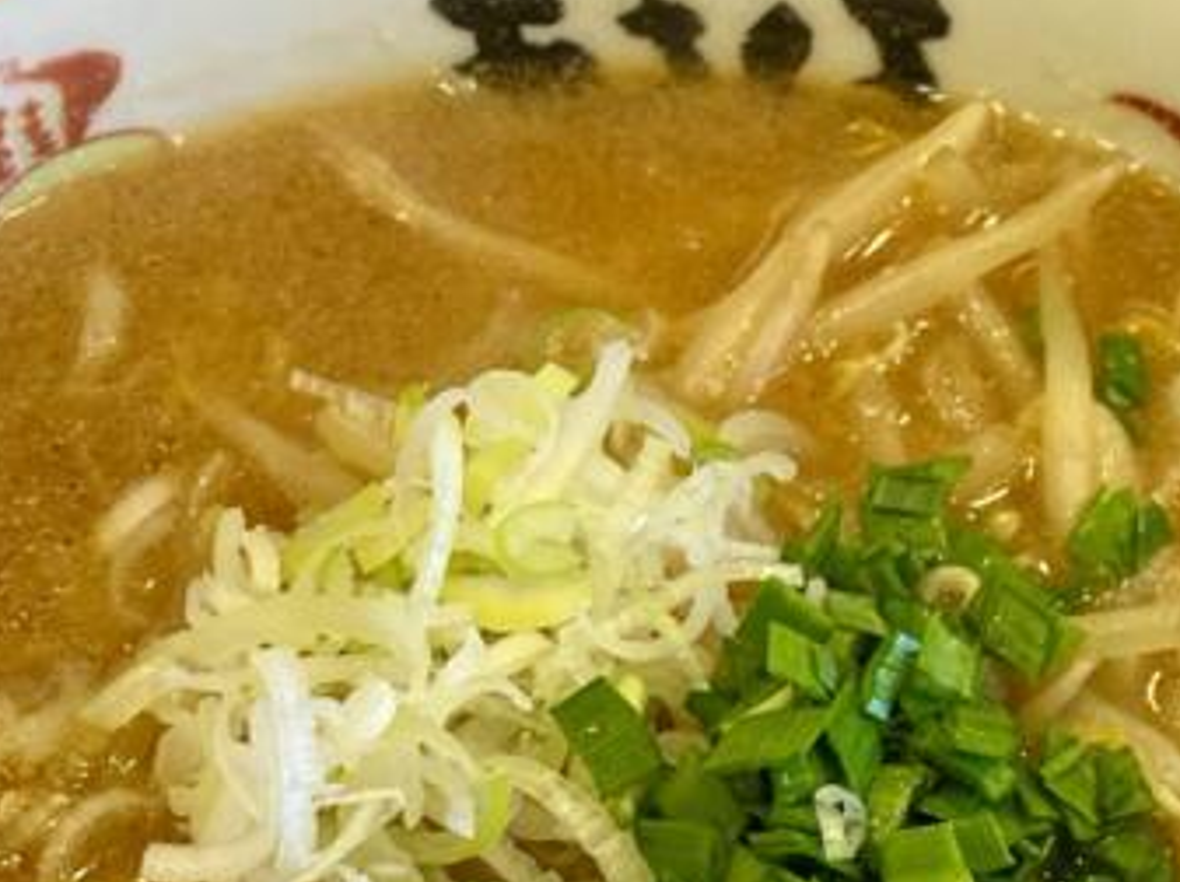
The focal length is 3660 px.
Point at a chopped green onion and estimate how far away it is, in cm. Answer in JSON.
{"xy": [884, 873], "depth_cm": 27.2}
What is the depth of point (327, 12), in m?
0.32
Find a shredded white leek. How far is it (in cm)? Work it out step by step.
Position in the image: (446, 656)
Edge pixels: (145, 880), (747, 425)
Apparent size = √((747 − 145)² + (880 − 425)²) = 755 px
Real size ≈ 5.9 cm
Distance = focal length × real size ÷ apparent size = 3660 × 5.9 ÷ 755 = 28.6 cm
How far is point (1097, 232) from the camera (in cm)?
32.3
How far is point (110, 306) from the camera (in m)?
0.32
